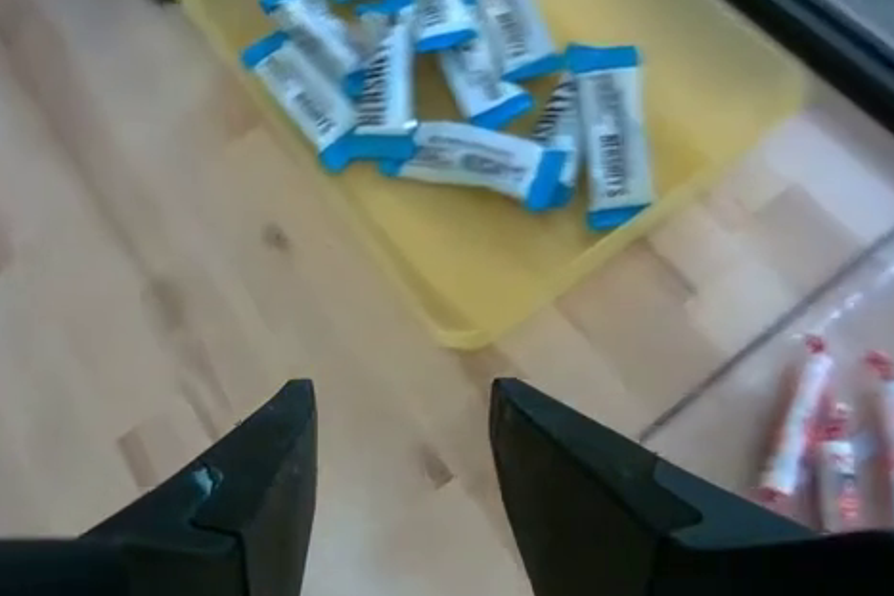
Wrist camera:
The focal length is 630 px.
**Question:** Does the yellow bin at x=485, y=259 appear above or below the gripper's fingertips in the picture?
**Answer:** above

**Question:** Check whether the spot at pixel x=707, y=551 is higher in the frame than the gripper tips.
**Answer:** no

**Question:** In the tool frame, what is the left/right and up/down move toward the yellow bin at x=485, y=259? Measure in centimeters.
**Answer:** right 5.2 / down 3.3

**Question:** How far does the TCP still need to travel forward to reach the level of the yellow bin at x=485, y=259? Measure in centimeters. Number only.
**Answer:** 20.7

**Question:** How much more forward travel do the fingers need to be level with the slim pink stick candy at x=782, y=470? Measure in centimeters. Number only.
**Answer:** 11.8

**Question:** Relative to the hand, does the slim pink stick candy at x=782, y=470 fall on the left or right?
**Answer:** right

